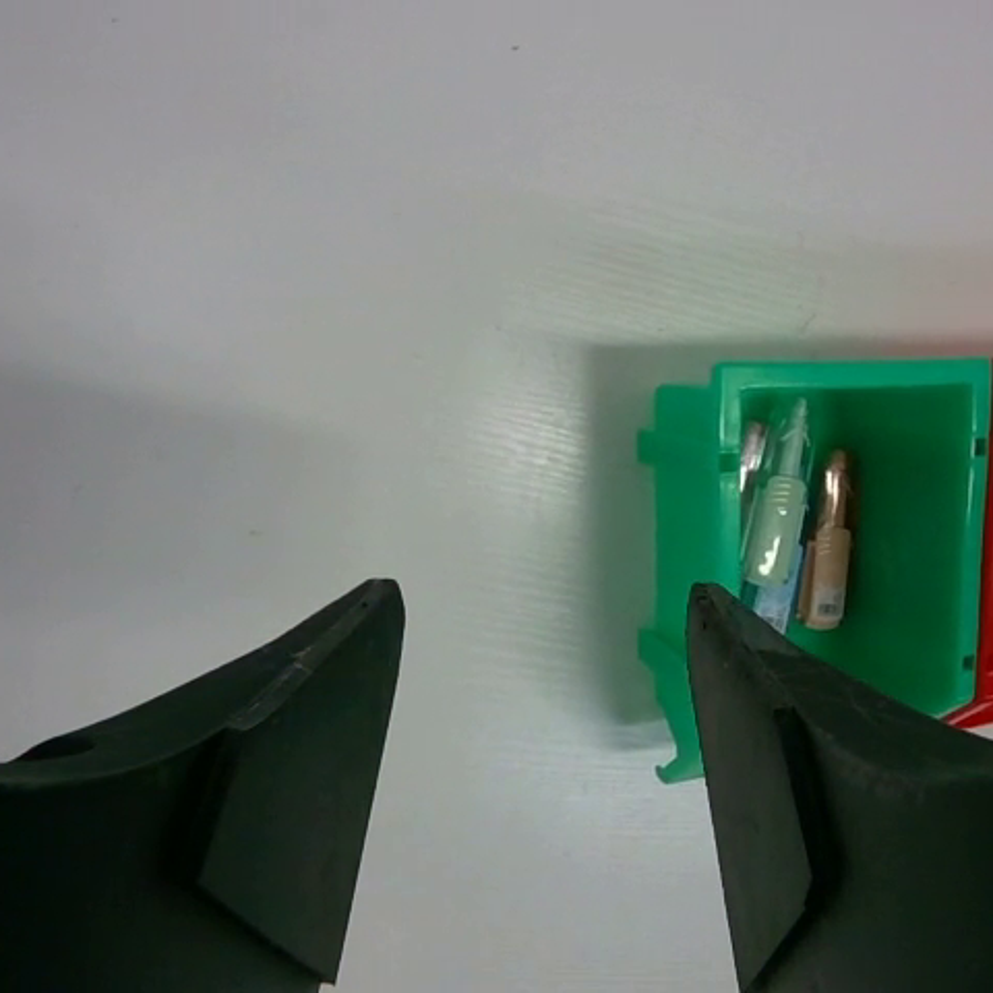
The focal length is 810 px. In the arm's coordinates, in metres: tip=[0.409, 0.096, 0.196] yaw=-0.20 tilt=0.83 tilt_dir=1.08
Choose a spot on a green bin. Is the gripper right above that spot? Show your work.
Green bin: pixel (909, 418)
Spot straight below the gripper: (424, 504)
Gap right in the picture ≈ 0.193 m
Gap up in the picture ≈ 0.032 m
Picture right, in the arm's axes = (cos(yaw), sin(yaw)) = (cos(-0.20), sin(-0.20)) = (0.980, -0.199)
Picture up, in the arm's axes = (-sin(yaw), cos(yaw)) = (0.199, 0.980)
Move = gap right * picture right + gap up * picture up = 0.193 * (0.980, -0.199) + 0.032 * (0.199, 0.980) = (0.196, -0.007) m
Target = tip + move = (0.409, 0.096) + (0.196, -0.007) = (0.605, 0.089) m
Length of the move = sqrt(0.196^2 + (-0.007)^2) = 0.196 m
Lined up (within 0.02 m)? 0.196 >= 0.02, so no
